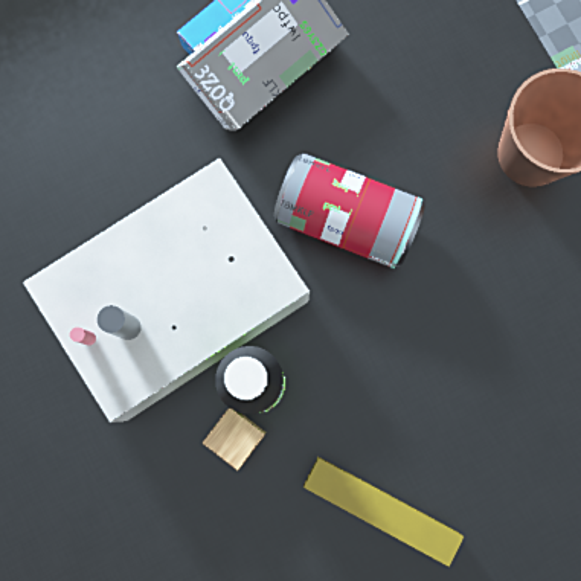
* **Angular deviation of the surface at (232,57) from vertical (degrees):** 63
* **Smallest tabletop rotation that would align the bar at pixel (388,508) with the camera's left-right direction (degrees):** 28
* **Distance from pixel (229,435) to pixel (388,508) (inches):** 6.0
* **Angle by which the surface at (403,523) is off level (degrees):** 0
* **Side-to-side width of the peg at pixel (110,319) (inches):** 0.8
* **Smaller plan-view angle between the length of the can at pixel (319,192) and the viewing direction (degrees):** 66
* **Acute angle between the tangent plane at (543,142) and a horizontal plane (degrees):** 0
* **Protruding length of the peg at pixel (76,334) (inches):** 1.5
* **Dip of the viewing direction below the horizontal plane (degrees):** 82
